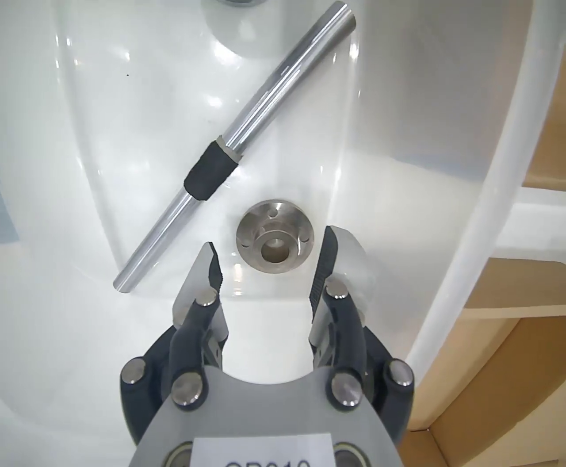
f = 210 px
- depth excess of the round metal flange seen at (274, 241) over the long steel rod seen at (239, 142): 3 centimeters
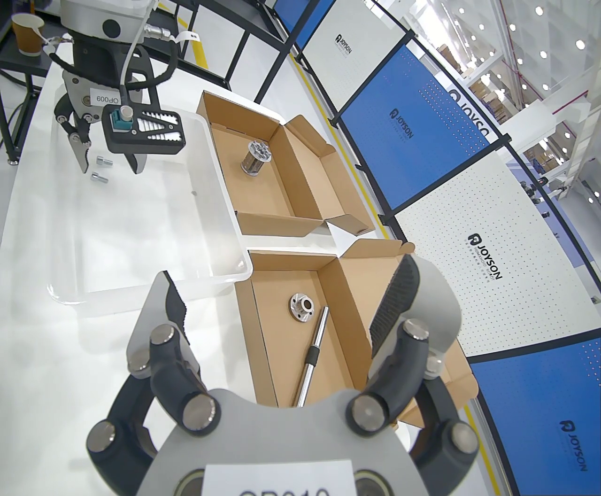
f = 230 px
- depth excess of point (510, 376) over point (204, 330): 116 centimeters
